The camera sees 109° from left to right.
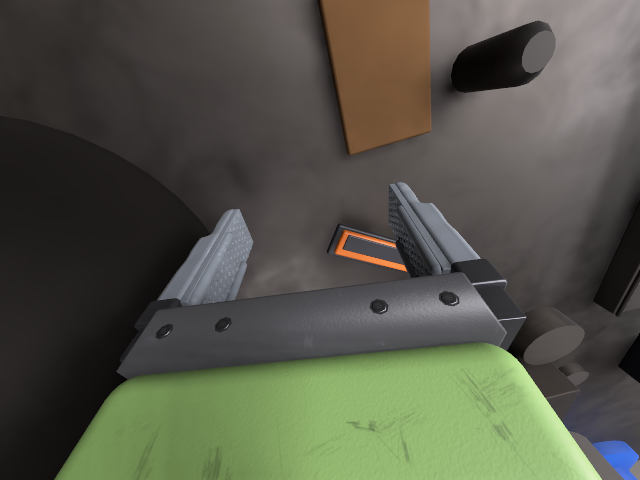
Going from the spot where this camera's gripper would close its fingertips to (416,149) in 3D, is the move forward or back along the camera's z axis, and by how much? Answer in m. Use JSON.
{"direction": "forward", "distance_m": 0.019}

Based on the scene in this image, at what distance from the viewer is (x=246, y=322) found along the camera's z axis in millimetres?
64

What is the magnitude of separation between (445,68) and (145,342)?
20.9cm

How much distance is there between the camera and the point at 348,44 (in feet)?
0.432

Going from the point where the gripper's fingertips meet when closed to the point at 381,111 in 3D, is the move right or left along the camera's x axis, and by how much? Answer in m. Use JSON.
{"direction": "right", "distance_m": 0.043}

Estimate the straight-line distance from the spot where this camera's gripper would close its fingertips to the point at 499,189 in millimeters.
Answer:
163

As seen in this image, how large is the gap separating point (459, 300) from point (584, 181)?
0.250 metres

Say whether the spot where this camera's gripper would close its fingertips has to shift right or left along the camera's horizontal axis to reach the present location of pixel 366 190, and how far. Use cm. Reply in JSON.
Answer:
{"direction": "right", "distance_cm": 4.0}

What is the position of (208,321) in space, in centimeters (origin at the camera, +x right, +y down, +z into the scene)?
(-3.2, 2.3, 6.6)

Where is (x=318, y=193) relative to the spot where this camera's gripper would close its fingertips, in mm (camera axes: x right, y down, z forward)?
(2, -20, 28)

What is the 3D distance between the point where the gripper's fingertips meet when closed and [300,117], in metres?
0.066

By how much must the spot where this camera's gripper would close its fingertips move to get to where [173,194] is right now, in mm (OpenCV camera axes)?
(-104, -17, 15)

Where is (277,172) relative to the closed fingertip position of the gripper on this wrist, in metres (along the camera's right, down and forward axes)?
(-0.028, -0.033, 0.017)

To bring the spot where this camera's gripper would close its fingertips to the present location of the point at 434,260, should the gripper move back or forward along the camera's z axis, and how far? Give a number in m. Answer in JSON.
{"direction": "back", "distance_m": 0.068}

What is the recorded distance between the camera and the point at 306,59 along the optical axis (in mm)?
139

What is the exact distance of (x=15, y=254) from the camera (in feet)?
0.259

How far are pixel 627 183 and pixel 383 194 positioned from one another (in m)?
0.225

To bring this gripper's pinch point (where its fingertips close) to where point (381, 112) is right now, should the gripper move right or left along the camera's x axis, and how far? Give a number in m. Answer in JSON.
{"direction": "right", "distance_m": 0.043}

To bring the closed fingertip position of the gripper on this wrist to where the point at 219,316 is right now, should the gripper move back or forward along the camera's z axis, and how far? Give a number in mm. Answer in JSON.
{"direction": "back", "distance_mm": 86}

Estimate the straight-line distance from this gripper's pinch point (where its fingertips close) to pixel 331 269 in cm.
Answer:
7.9
